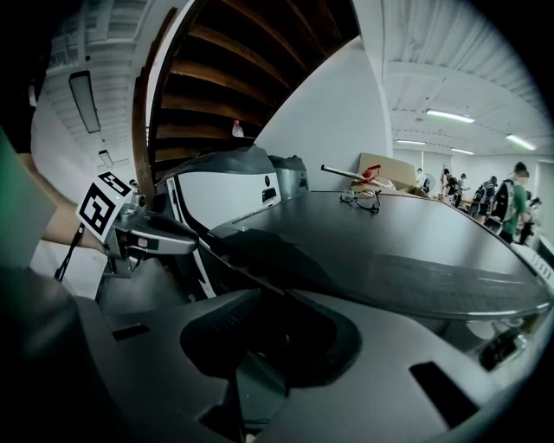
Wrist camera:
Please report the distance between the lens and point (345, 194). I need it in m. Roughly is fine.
around 0.38 m
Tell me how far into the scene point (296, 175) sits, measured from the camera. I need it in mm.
around 1089 mm
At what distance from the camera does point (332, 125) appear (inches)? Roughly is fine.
around 43 in
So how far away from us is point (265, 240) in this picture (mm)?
around 157 mm
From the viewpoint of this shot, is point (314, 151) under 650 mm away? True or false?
false
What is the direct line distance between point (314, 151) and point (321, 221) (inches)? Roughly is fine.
around 56 in
